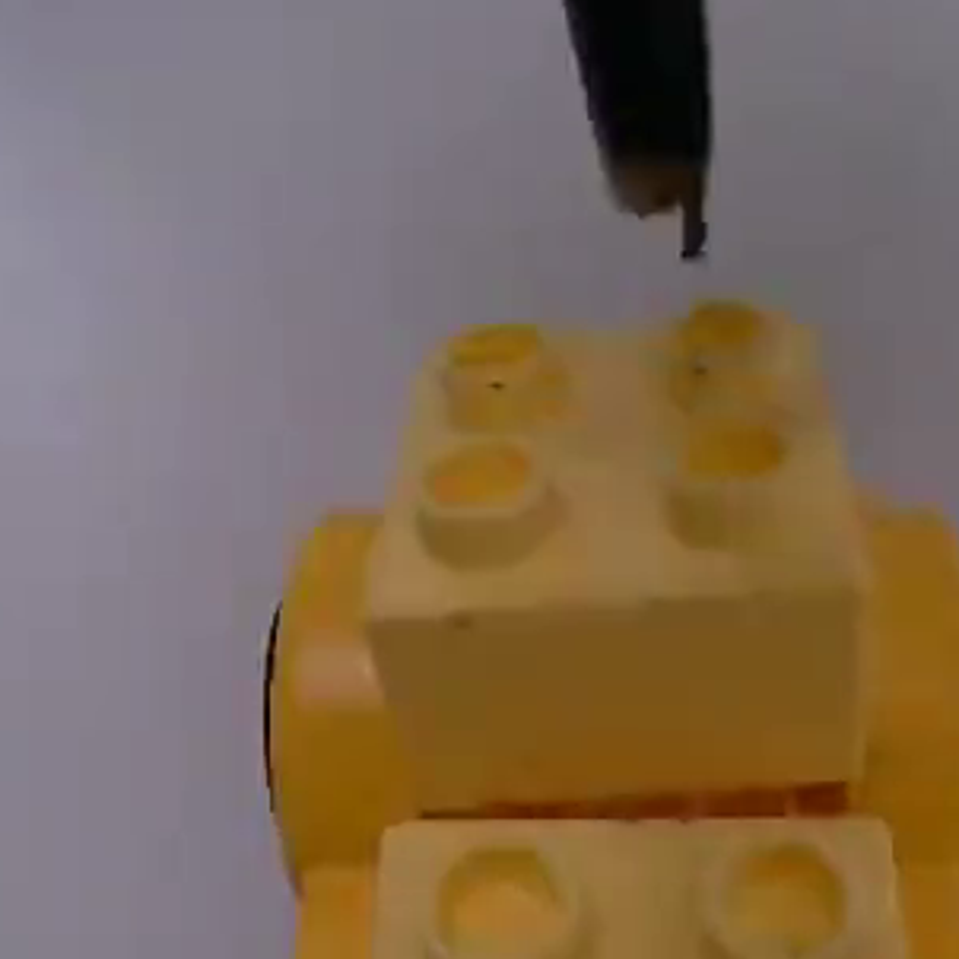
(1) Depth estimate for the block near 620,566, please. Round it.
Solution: Approximately 0.08 m
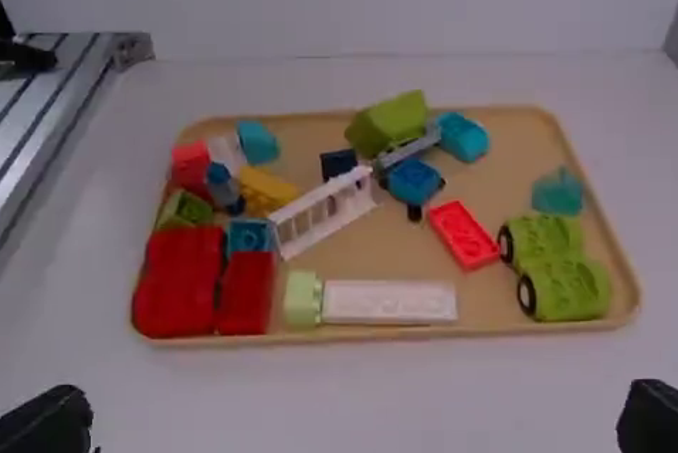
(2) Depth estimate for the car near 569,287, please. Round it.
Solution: Approximately 0.40 m
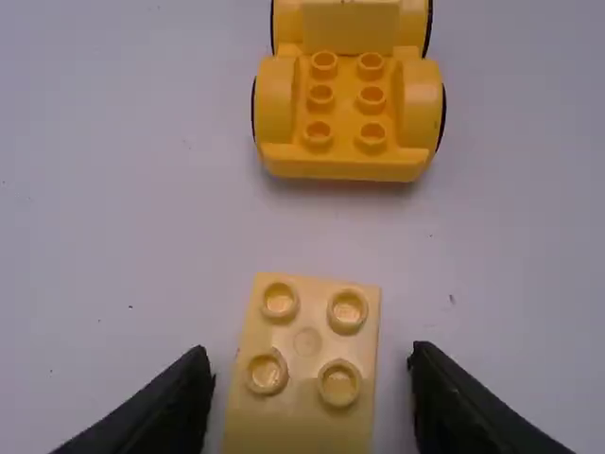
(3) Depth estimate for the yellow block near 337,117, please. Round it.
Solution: Approximately 0.12 m
